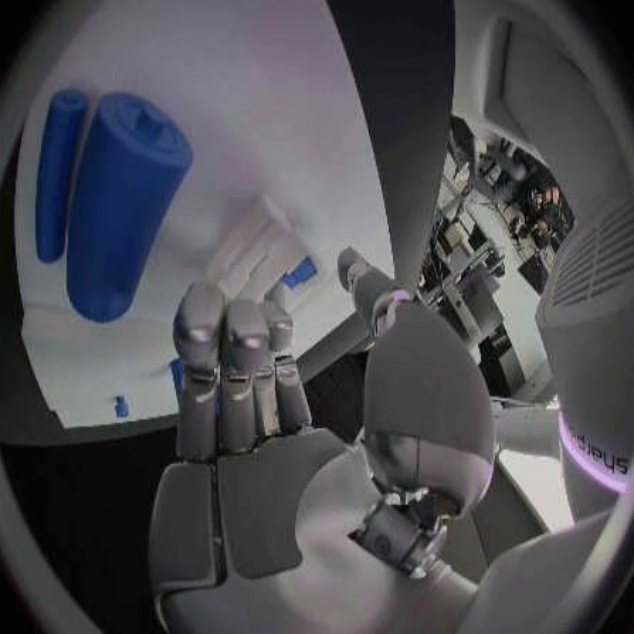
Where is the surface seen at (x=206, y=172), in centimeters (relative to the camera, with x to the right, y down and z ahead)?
(-5.0, -5.3, 6.9)

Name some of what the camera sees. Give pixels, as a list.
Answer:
- thick blue cylinder (125, 200)
- slimmer blue peg (57, 173)

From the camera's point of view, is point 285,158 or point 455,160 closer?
point 285,158

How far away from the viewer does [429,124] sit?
0.100m

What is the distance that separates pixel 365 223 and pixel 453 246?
1245 mm

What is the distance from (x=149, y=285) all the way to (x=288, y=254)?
0.090m

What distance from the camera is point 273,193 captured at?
0.320 feet

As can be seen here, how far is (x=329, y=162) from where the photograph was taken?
99mm

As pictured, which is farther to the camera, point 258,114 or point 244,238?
point 244,238

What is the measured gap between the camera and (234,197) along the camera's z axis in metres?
0.087

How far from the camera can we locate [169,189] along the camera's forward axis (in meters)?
0.036

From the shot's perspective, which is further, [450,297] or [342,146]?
[450,297]

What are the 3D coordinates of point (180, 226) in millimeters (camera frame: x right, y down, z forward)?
(-70, -38, 80)

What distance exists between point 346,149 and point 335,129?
0.015 m

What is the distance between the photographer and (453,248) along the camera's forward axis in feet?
3.413

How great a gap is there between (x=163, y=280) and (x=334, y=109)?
0.403 feet

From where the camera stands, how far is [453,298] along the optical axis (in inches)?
40.01

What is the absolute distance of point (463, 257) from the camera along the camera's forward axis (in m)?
1.100
